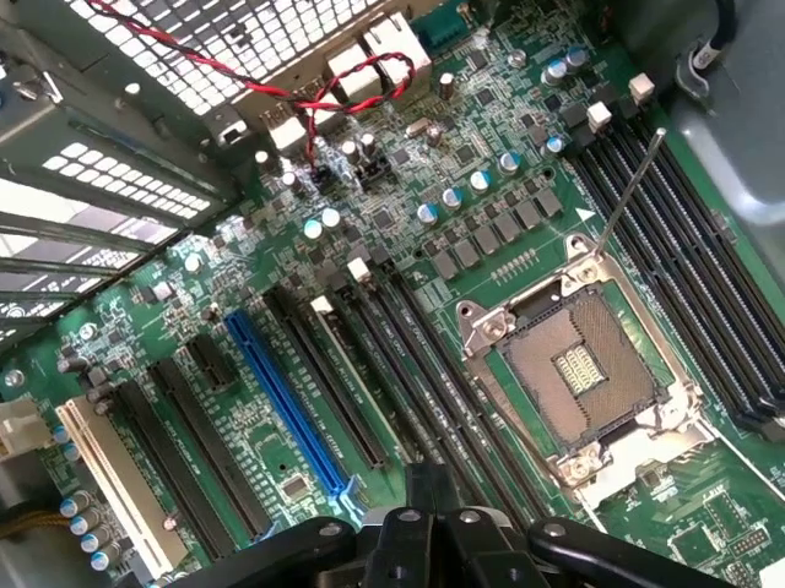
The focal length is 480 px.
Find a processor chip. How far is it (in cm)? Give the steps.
Position in the image: (586, 380)
Endpoints: (545, 313), (617, 427)
Span in pixels = √((617 - 545)² + (427 - 313)²) = 135 px
Actual span ≈ 5.8 cm
Depth = focal length · actual span / span in pixels = 480 · 5.8 / 135 = 20.6 cm
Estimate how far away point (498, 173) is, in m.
0.212
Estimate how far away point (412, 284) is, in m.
0.214
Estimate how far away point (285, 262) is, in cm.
21.7
